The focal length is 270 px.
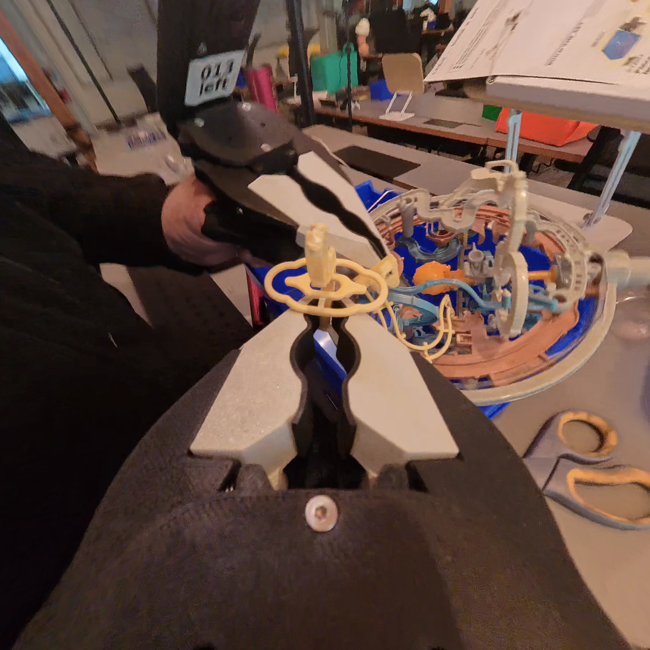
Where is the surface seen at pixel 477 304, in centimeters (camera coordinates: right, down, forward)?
(10.5, -1.4, 18.7)

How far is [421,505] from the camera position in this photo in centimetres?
5.1

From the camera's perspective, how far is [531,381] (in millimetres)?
154

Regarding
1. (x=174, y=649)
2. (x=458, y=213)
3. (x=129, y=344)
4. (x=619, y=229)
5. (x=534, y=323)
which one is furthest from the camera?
(x=619, y=229)

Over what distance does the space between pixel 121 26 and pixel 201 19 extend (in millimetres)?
7079

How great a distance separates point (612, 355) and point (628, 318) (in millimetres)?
64

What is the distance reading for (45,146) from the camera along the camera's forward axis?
424.0 centimetres

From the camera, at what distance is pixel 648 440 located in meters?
0.226

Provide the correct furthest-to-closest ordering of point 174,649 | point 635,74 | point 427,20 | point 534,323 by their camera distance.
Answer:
1. point 427,20
2. point 635,74
3. point 534,323
4. point 174,649

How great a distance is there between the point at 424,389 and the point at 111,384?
8.39 inches

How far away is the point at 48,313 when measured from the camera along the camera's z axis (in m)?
0.169

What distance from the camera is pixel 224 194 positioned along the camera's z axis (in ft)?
0.530

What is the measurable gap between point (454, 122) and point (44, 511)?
7.784 ft

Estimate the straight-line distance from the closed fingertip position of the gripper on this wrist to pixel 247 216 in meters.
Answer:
0.071

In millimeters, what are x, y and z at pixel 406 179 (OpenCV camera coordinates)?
(178, -319, 598)

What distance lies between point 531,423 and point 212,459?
0.286 m

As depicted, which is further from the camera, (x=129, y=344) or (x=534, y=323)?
(x=129, y=344)

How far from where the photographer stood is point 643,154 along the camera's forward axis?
1019 mm

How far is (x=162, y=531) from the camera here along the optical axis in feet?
0.154

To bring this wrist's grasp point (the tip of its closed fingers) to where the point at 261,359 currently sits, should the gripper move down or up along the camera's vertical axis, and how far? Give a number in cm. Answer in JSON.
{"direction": "down", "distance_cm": 2.6}

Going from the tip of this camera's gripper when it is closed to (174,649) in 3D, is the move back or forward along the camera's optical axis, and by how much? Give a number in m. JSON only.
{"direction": "back", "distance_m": 0.116}

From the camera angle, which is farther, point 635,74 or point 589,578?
point 635,74

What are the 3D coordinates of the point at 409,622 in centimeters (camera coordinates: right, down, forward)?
(1.2, 4.2, 3.8)

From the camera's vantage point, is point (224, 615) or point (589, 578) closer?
point (224, 615)

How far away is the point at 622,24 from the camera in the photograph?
27.4 cm

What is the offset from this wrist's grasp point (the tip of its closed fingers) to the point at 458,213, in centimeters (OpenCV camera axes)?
(9.9, -6.8, 5.2)

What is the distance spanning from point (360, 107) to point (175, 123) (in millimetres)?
2797
